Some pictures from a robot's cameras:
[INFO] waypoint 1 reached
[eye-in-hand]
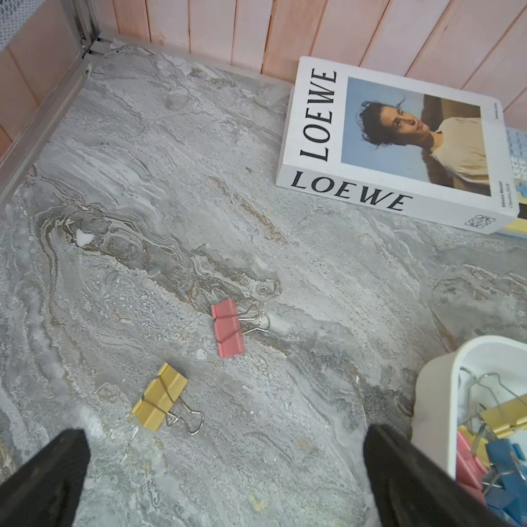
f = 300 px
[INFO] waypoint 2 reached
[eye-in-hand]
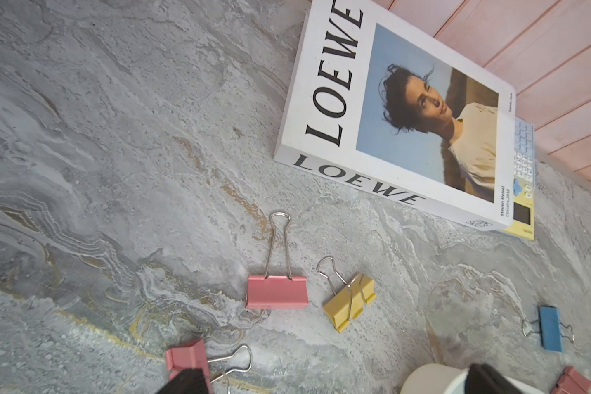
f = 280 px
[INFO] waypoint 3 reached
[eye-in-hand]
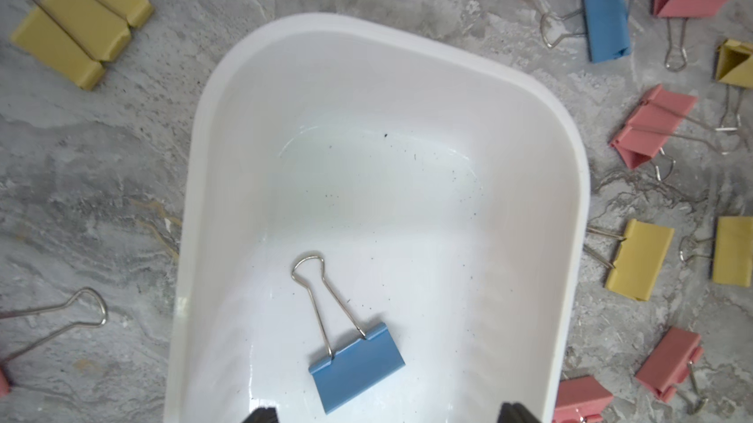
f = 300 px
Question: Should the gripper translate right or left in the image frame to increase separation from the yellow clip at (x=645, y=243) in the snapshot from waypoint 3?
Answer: Left.

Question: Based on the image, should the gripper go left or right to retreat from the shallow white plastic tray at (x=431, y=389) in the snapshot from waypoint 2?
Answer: Left.

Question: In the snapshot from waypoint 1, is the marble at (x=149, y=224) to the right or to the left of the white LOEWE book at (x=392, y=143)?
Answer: Left.

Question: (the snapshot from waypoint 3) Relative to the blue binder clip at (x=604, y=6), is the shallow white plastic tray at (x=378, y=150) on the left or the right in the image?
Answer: Left.

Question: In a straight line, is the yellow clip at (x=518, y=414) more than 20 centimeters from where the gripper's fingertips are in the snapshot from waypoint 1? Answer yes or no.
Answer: Yes.

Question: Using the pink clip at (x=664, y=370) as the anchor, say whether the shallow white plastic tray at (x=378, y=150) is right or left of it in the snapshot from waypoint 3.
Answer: Left.

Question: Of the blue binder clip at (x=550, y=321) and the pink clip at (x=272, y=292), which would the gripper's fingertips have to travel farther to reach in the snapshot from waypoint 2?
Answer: The blue binder clip.

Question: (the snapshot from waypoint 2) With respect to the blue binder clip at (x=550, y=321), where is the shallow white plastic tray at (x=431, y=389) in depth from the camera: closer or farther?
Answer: Closer.

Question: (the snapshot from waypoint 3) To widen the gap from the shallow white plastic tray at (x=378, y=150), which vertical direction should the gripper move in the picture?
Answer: Down.

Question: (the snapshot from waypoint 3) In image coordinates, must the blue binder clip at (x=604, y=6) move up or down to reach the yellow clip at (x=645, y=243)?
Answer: Down.

